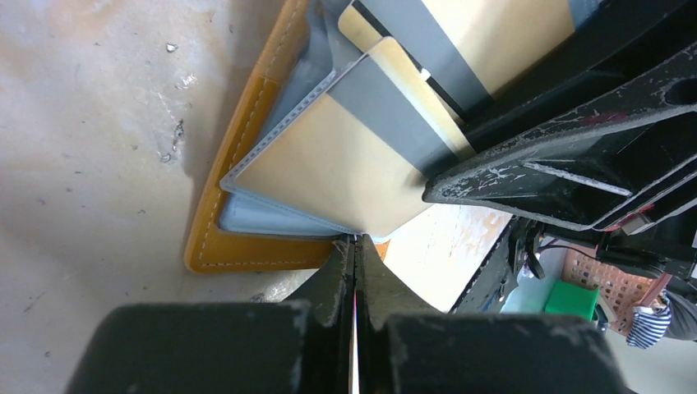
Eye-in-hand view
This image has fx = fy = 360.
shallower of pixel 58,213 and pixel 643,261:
pixel 58,213
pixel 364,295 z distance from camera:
8.5 centimetres
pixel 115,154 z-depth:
8.0 centimetres
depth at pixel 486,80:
12.5 centimetres
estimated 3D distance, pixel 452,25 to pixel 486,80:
2.8 centimetres
